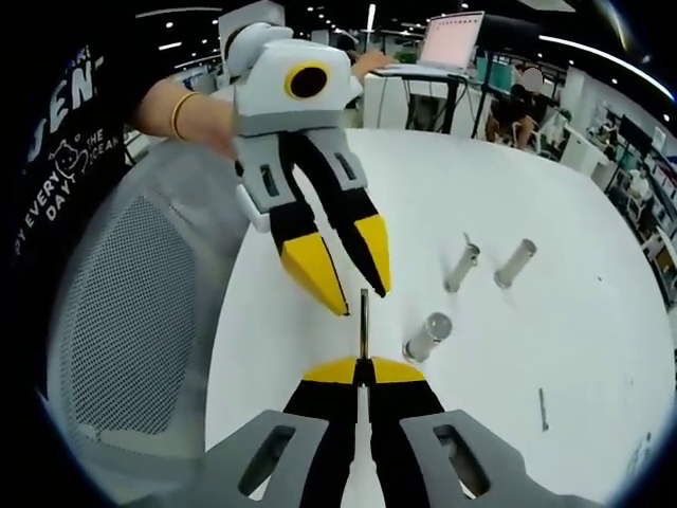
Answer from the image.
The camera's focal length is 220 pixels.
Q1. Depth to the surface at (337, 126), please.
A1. 14.9 centimetres

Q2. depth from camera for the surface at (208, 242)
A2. 26.9 centimetres

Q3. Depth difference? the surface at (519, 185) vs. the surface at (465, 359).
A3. 18.5 centimetres

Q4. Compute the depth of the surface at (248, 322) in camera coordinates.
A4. 19.9 centimetres

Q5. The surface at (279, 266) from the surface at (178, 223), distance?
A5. 15.5 centimetres

